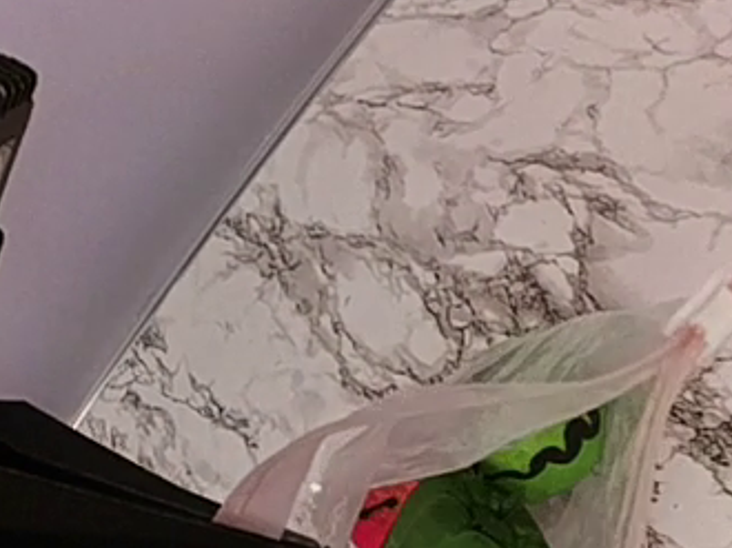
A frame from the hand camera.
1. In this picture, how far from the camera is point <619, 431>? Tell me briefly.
Approximately 0.370 m.
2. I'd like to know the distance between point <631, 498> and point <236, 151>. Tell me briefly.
Around 0.489 m.
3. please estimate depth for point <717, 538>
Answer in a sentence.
It's 0.343 m away.
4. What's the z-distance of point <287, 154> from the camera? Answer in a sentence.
It's about 0.653 m away.
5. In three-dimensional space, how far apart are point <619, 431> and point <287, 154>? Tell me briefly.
Around 0.390 m, point to point.
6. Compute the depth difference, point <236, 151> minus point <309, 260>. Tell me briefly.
About 0.133 m.
